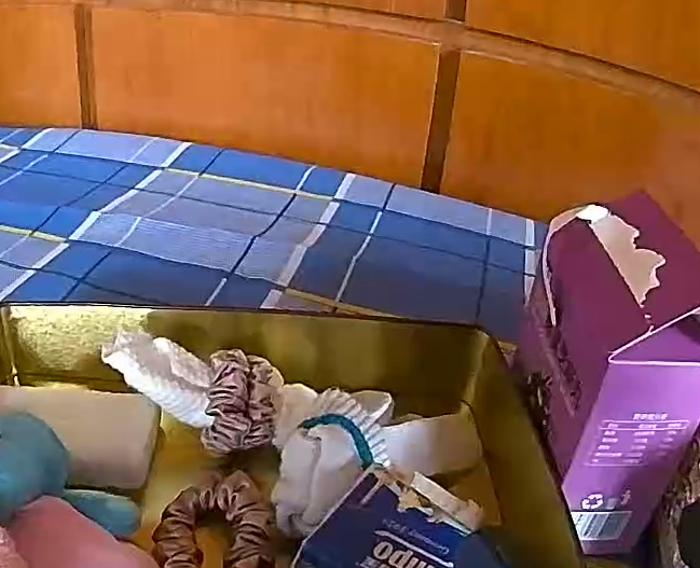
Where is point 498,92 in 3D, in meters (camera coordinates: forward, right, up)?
(0.590, 0.144, 0.175)

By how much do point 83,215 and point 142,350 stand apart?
0.27m

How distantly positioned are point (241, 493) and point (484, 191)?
1.466ft

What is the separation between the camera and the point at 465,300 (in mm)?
472

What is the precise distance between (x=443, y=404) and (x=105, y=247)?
0.28m

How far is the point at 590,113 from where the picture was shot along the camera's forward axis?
0.58 m

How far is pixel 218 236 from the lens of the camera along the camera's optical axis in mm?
503

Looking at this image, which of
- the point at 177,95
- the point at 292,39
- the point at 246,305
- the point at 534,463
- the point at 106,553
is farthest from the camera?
the point at 177,95

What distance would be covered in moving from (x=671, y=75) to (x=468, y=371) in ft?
1.23

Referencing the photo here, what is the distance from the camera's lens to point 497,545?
98mm

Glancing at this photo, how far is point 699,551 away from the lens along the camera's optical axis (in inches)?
5.96

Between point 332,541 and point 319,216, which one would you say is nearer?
point 332,541

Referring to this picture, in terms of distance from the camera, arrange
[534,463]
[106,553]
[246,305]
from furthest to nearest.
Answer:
1. [246,305]
2. [534,463]
3. [106,553]

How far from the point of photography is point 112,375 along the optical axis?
0.35 m

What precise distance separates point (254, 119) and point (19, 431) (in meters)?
0.48

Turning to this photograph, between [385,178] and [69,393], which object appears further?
[385,178]

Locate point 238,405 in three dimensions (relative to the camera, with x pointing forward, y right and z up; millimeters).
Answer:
(297, -50, -56)

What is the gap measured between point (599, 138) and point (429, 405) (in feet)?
1.15

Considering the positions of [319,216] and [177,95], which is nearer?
[319,216]

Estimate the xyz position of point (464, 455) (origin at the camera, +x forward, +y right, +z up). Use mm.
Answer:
(340, 63, -88)

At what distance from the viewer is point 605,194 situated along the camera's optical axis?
1.991 feet

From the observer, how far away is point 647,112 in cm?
56.0

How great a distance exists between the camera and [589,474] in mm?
262
